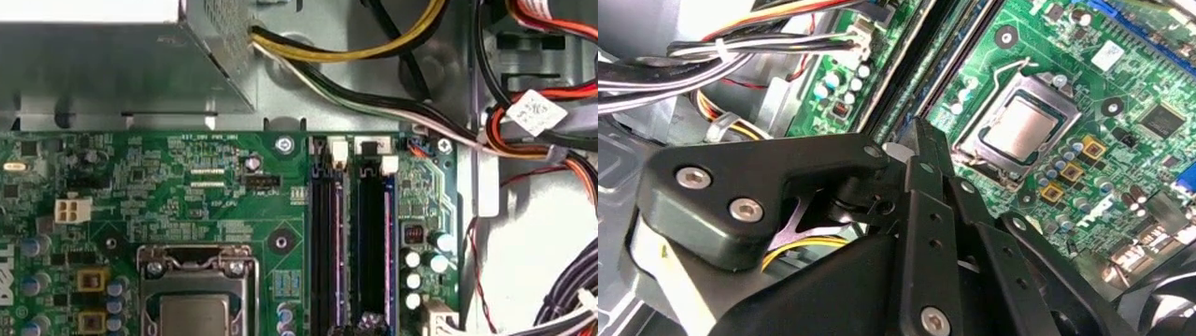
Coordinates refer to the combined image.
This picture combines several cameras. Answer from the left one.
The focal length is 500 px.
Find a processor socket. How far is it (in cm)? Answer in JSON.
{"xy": [195, 330], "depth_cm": 21.5}
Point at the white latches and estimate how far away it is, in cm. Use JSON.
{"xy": [390, 165], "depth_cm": 20.7}
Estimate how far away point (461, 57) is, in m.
0.242
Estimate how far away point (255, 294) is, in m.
0.218
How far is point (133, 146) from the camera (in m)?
0.222
